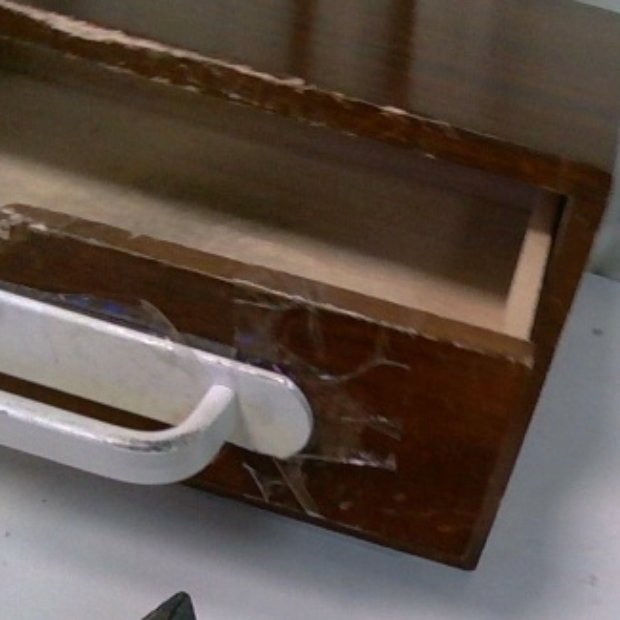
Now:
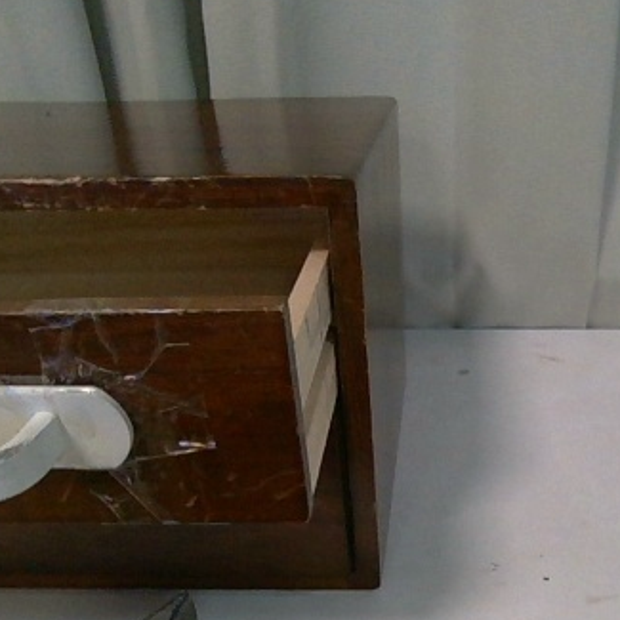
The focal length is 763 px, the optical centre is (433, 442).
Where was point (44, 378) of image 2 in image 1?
[234, 351]
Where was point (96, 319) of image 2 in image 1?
[313, 312]
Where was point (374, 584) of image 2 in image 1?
[470, 566]
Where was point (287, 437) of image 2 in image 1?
[477, 483]
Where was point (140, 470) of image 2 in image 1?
[304, 463]
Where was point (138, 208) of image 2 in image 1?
[356, 135]
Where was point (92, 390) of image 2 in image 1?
[284, 381]
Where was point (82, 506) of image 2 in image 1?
[229, 474]
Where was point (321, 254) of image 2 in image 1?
[541, 240]
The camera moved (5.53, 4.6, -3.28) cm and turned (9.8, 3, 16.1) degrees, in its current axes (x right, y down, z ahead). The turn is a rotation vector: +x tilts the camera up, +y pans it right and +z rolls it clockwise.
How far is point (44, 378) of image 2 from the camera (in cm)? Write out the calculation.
Same point in image 1: (234, 351)
Lens distortion: small
Without the rotation = (234, 351) rotated by (-9.8, -3, -16.1) degrees = (192, 545)
Disparity in y = 545 - 378 = 167 px
Pixels from centre = 545 - 442 = 103 px
Depth = (focal length * move down - pixels from centre * move ahead) / disparity = (763 * 4.6 - 103 * (-3.28)) / 167 = (3509.8 - (-337.84)) / 167 = 3847.64 / 167 = 23.0 cm
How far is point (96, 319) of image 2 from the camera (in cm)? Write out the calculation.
Same point in image 1: (313, 312)
Lens distortion: small
Without the rotation = (313, 312) rotated by (-9.8, -3, -16.1) degrees = (260, 485)
Disparity in y = 485 - 319 = 166 px
Pixels from centre = 485 - 442 = 43 px
Depth = (focal length * move down - pixels from centre * move ahead) / disparity = (763 * 4.6 - 43 * (-3.28)) / 166 = (3509.8 - (-141.04)) / 166 = 3650.84 / 166 = 22.0 cm
